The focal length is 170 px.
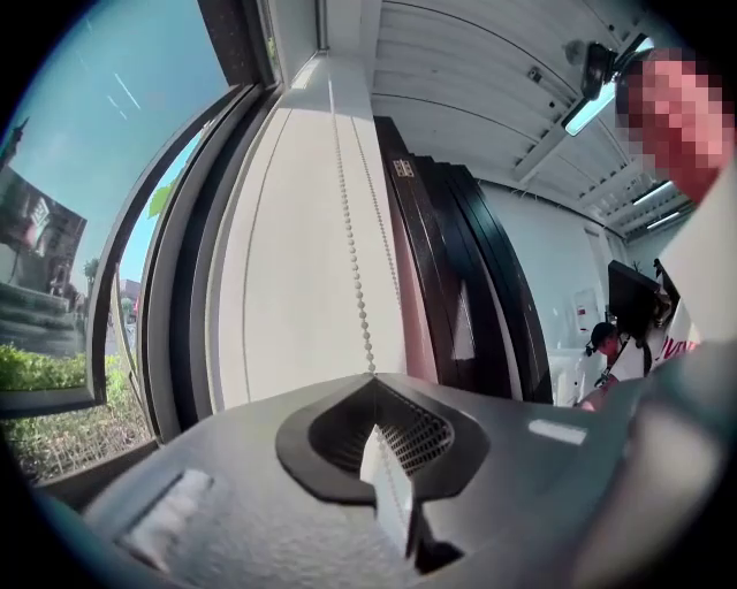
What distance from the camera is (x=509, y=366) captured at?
13.85 inches

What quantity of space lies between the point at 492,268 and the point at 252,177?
0.57 metres

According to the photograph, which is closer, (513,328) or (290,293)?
(290,293)

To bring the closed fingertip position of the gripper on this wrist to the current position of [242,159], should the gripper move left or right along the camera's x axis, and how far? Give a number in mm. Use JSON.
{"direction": "left", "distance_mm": 232}

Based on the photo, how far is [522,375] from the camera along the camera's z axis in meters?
0.35

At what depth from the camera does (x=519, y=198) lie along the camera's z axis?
1651 mm

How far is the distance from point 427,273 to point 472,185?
0.46 metres

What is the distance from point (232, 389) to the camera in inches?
6.66

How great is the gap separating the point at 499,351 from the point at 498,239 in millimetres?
311

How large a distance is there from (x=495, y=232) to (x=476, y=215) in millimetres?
78

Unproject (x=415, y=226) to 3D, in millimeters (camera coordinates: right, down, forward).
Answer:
(78, -113, 278)

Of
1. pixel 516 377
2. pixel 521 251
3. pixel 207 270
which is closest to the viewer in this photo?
pixel 207 270

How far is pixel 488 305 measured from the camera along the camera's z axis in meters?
0.38

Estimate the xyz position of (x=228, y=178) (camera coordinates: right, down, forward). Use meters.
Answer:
(-0.224, -0.183, 0.202)

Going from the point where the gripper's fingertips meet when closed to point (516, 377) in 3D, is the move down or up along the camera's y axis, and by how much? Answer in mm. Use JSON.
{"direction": "down", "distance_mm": 172}

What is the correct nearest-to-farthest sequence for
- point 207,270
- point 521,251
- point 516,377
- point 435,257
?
point 207,270
point 435,257
point 516,377
point 521,251

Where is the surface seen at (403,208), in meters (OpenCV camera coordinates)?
(0.060, -0.148, 0.284)

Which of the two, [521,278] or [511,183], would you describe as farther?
[511,183]

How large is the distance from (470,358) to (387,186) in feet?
1.33

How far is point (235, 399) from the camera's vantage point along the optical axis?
0.545ft

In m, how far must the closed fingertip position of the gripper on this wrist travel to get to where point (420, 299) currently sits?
0.17

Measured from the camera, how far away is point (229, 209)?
0.688 ft

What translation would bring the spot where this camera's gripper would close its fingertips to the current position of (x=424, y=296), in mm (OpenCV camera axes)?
(76, -48, 146)

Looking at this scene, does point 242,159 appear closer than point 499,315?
Yes

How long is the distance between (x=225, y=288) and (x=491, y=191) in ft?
8.03

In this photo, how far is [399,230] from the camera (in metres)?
0.28

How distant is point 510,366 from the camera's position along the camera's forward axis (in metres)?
0.35
